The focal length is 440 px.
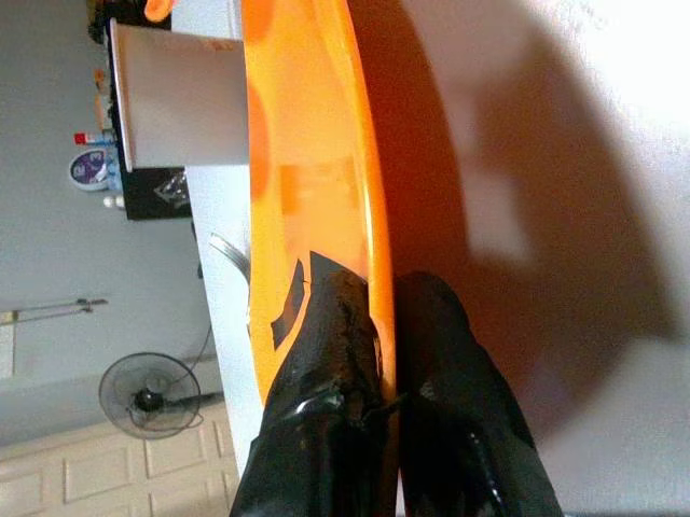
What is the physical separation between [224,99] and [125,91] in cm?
5.5

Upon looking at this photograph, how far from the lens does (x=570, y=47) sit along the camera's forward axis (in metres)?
0.083

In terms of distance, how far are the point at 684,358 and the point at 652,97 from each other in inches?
1.75

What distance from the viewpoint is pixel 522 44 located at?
90 mm

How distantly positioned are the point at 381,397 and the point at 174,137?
250 millimetres

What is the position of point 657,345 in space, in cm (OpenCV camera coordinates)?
(5.6, 1.6, 7.7)

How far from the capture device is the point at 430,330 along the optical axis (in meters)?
0.068

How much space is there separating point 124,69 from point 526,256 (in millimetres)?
241

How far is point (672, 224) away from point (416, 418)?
5.3 centimetres

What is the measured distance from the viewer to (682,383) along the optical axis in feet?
0.246

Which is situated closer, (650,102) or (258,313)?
(650,102)

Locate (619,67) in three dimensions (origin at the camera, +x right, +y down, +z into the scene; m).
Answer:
(0.049, -0.033, 0.076)

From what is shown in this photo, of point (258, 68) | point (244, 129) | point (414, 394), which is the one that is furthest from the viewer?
point (244, 129)

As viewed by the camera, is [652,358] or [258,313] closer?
[652,358]

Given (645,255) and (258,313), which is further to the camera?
(258,313)

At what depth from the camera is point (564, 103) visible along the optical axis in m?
0.084

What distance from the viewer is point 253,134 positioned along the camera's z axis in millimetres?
232

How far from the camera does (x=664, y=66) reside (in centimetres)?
7.1

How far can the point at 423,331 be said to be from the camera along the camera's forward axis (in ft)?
0.225

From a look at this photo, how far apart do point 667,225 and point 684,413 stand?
3.3 cm

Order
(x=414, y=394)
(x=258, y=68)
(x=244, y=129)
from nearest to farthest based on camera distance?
(x=414, y=394) < (x=258, y=68) < (x=244, y=129)

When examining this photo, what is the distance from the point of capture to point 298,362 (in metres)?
0.065

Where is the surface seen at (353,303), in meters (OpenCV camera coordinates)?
(0.002, 0.008, 0.072)
